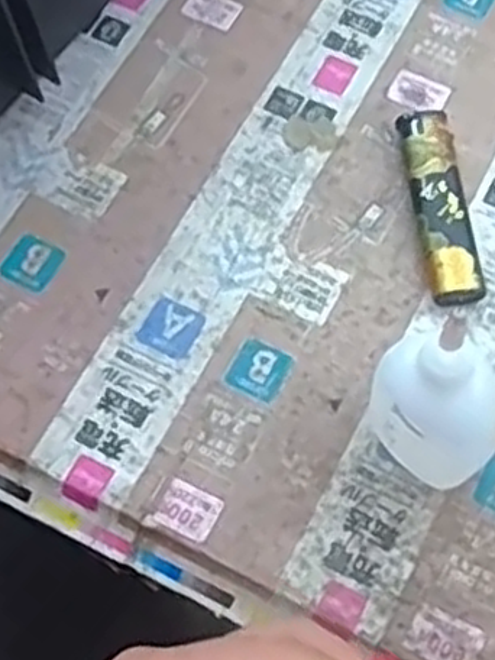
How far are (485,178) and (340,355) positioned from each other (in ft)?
0.307

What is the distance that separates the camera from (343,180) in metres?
0.384

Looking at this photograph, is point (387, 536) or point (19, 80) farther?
point (19, 80)

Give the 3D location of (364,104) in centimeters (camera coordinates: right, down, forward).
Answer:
(4.7, -9.1, 39.7)

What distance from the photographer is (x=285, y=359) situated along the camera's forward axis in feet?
1.168

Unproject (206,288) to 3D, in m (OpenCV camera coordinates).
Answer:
(-0.015, -0.015, 0.369)

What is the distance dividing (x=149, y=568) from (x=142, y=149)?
0.162 meters

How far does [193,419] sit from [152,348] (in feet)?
0.102

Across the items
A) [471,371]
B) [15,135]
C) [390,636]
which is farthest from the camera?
[15,135]

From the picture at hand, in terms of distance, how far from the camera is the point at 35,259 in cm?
37.9

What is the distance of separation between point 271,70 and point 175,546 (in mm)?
197

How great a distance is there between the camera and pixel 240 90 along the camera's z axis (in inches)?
15.93

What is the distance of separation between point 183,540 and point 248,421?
0.152 ft

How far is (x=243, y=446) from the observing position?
344mm

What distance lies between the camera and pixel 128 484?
1.121 feet

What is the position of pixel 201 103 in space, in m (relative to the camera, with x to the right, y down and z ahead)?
(-0.018, -0.091, 0.402)

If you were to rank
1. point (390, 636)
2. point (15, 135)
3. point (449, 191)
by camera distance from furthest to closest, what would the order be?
point (15, 135)
point (449, 191)
point (390, 636)

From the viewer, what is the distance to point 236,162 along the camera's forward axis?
389mm

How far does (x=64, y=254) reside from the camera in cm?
38.0

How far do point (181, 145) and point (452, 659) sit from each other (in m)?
0.217

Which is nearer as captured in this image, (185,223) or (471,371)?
(471,371)

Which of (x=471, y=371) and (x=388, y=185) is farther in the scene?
(x=388, y=185)

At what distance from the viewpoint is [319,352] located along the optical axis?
356 millimetres
